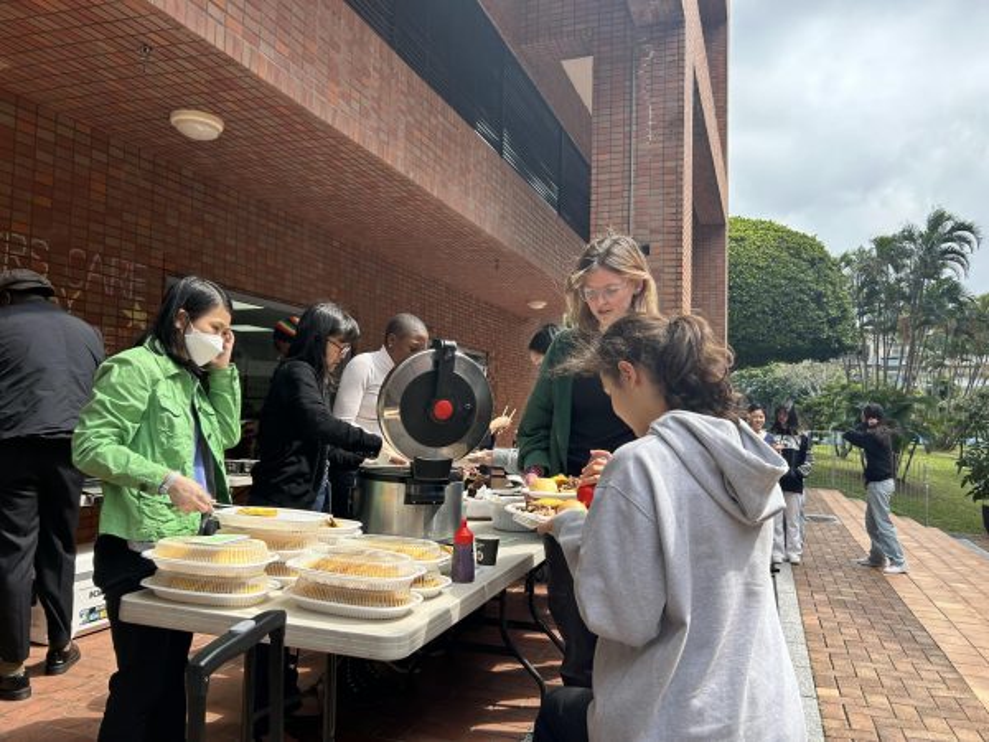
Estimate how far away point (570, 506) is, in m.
2.439
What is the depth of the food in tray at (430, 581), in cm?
226.0
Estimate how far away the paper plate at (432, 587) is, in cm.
221.5
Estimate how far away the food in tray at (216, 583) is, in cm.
205.5
